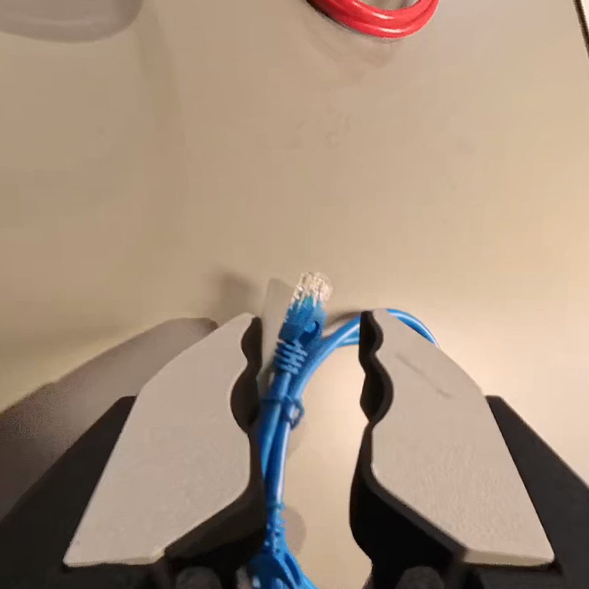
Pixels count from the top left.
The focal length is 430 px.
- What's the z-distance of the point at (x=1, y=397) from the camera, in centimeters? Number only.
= 12.7
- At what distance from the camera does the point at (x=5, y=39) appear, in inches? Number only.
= 6.0
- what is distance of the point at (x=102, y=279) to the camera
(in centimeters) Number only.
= 15.0
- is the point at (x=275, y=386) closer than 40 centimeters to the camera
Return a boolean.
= True
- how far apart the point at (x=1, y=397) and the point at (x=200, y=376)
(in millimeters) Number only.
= 70
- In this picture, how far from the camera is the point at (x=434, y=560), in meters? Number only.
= 0.059
